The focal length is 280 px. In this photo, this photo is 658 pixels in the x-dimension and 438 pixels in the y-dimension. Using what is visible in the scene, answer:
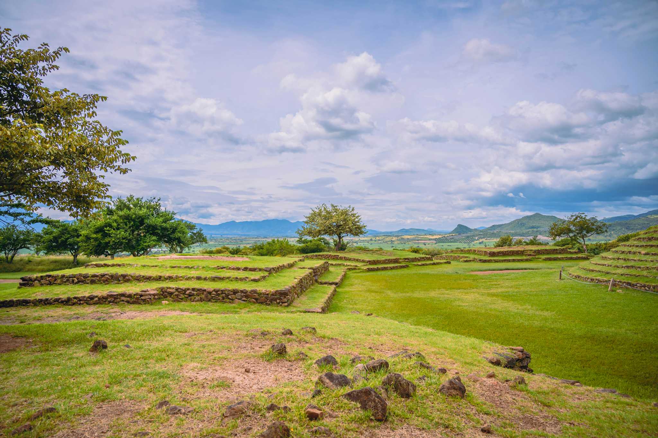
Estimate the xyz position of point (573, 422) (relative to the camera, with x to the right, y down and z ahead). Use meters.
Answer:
(3.59, 2.99, 4.16)

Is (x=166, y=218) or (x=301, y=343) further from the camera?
(x=166, y=218)

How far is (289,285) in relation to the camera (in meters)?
15.2

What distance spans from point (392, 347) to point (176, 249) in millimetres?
41565

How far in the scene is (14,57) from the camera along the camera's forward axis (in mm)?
8602

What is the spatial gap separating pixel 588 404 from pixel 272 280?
1418 centimetres

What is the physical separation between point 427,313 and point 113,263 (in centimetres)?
2052

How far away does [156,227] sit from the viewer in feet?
115

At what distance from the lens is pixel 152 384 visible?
16.1ft

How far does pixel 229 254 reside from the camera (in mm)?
32562

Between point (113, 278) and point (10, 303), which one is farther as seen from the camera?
point (113, 278)

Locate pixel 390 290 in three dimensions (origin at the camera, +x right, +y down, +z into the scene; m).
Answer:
(4.43, 5.15, 20.41)

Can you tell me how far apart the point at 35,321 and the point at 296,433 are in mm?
12045

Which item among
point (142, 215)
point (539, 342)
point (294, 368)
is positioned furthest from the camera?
point (142, 215)

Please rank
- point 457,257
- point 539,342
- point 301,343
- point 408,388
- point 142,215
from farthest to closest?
point 457,257 → point 142,215 → point 539,342 → point 301,343 → point 408,388

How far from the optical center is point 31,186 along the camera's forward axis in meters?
8.20

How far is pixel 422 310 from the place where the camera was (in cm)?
1413

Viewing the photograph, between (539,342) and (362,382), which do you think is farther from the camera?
(539,342)

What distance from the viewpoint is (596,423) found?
13.4 ft

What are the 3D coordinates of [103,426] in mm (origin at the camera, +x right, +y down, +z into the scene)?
(-2937, 2696, 3691)

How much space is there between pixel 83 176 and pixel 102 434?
7.56 meters

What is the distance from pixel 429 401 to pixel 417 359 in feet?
5.83

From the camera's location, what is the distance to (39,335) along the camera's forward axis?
291 inches
